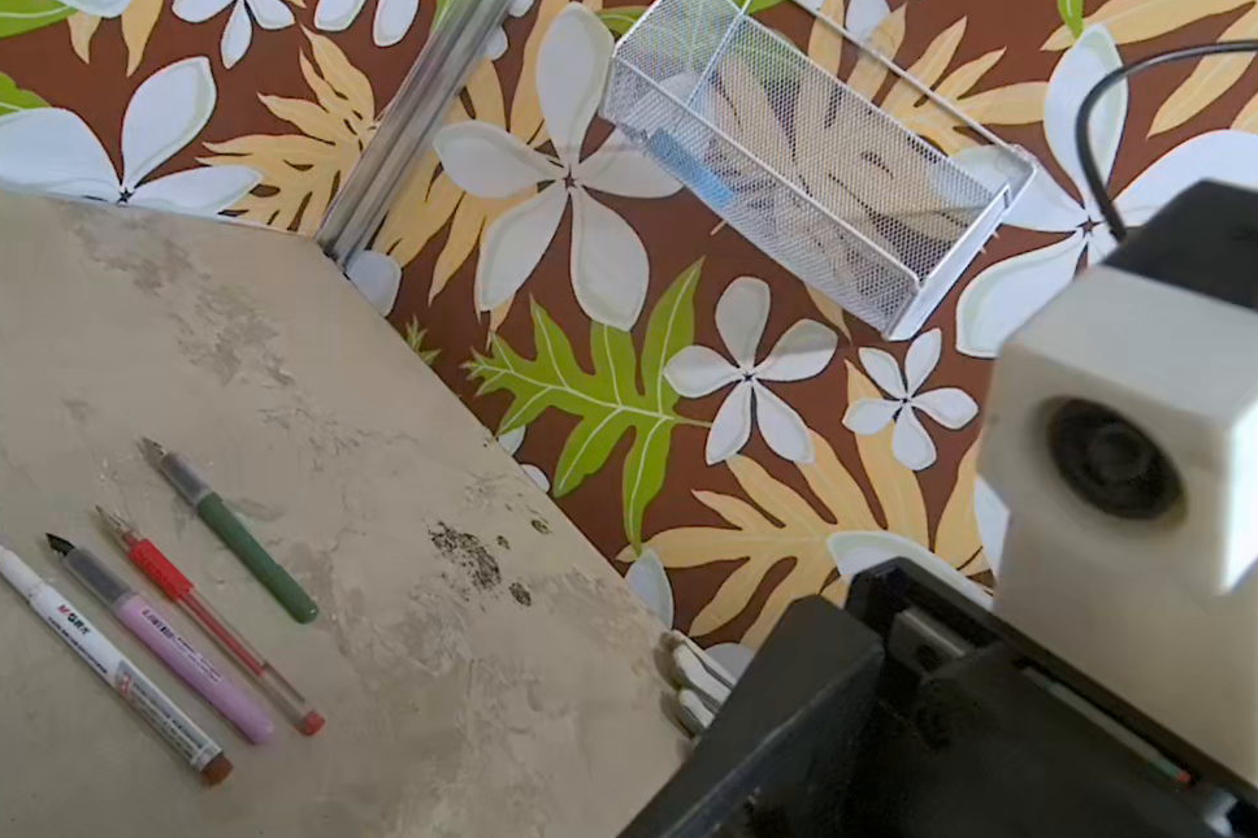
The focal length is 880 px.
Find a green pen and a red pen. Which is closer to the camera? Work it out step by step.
Green pen: at (239, 541), depth ≈ 44.0 cm
Red pen: at (155, 565), depth ≈ 39.3 cm
Comparison: 39.3 < 44.0
Closer: red pen
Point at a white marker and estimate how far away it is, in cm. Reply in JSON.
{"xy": [102, 659], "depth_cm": 34.2}
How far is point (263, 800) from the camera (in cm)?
35.4
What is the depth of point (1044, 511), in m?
0.13
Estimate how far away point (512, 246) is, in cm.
80.9
